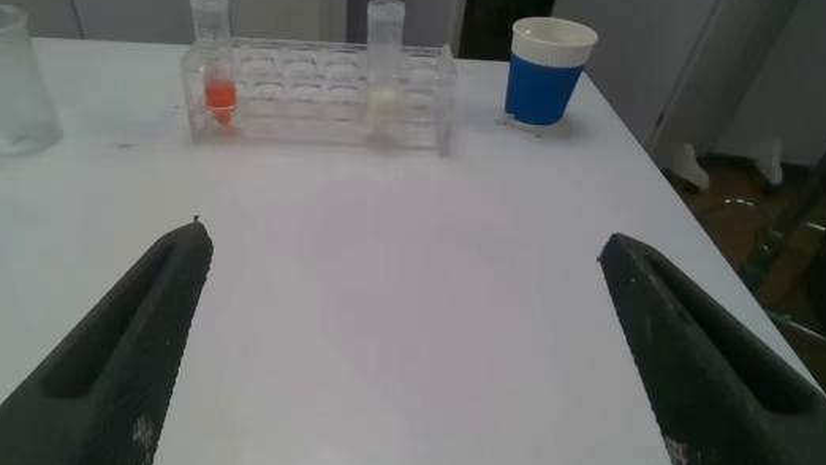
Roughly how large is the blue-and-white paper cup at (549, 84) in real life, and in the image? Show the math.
True span: about 10.2 cm
Edges: (546, 124), (556, 19)
Span in the image = sqrt((556 - 546)^2 + (124 - 19)^2) = 105 px
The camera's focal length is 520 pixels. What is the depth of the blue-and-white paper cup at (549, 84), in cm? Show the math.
Distance = focal length * true span / span in the image = 520 * 10.2 / 105 = 50.5 cm
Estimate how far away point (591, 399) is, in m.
0.292
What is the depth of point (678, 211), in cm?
42.6
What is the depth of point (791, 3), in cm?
149.7
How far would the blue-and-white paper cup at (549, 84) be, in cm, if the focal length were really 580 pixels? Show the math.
Distance = focal length * true span / span in the image = 580 * 10.2 / 105 = 56.3 cm
